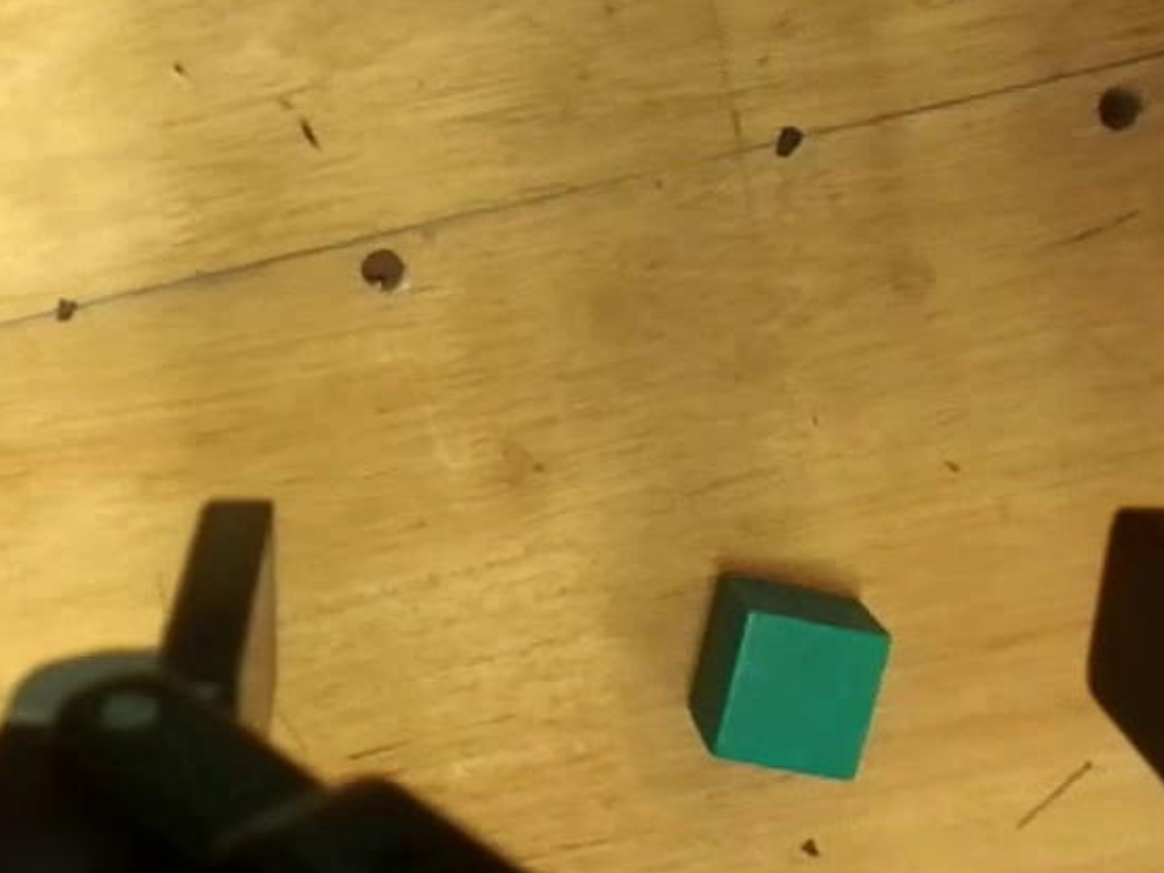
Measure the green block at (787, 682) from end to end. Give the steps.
Actual size ≈ 3.8 cm
Opposite edges: (771, 767), (806, 590)
Apparent size = √((806 - 771)² + (767 - 590)²) = 180 px
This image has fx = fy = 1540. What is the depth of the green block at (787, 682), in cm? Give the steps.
Depth = focal length × actual size / apparent size = 1540 × 3.8 / 180 = 32.5 cm
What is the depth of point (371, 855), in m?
0.092
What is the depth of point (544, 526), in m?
0.345
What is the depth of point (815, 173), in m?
0.330
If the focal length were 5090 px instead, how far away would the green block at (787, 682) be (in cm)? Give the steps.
Depth = focal length × actual size / apparent size = 5090 × 3.8 / 180 = 107.5 cm
